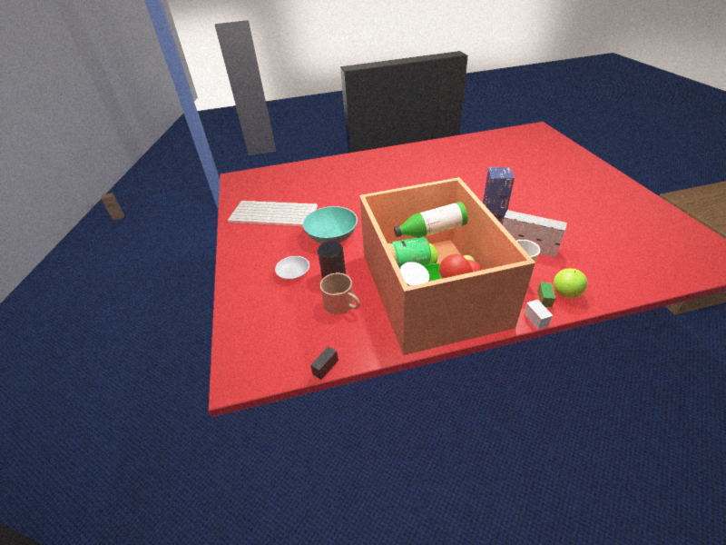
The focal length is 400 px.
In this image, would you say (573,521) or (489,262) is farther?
(573,521)

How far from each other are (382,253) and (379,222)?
0.24 m

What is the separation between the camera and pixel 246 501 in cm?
155.5

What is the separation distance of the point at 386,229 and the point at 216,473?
123.9 cm

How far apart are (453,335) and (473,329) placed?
5.2 centimetres

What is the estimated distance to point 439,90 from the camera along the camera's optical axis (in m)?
2.61

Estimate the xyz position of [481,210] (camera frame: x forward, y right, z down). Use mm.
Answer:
(1051, 310, -163)

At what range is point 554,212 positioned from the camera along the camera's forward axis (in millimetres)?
1392

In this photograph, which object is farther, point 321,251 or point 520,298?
point 321,251

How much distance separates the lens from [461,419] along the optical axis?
69.07 inches

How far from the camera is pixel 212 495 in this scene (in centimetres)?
157.9

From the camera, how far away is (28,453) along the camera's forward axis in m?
1.75

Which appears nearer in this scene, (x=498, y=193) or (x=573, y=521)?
(x=498, y=193)

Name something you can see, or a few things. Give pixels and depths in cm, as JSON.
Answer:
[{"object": "bowl", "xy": [292, 267], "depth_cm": 124.5}, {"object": "mug", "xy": [340, 300], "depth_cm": 105.8}, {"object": "block", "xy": [537, 314], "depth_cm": 100.1}, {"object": "keyboard", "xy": [271, 213], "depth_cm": 145.9}]

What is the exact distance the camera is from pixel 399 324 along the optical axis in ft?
3.11

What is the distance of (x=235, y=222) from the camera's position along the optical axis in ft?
4.75

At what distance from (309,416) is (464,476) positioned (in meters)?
0.69

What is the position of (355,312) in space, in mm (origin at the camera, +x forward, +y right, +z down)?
(1094, -21, 110)
